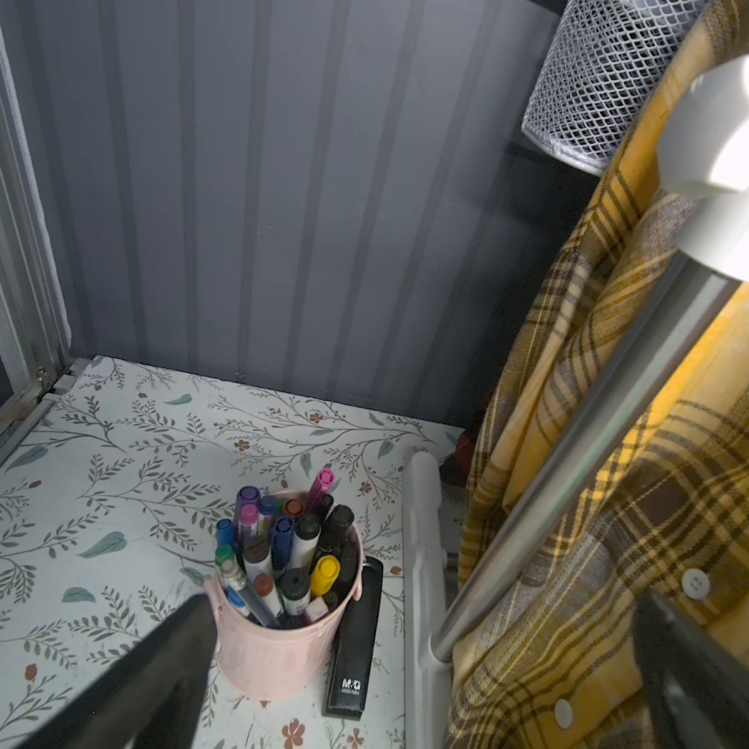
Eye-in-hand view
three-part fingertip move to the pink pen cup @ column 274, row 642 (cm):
left 9, down 16, forward 9
